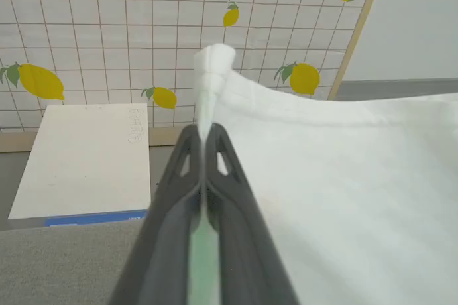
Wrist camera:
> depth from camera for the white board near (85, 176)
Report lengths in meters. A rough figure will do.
0.57 m, roughly.
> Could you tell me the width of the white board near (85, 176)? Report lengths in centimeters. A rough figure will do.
22 cm or so.
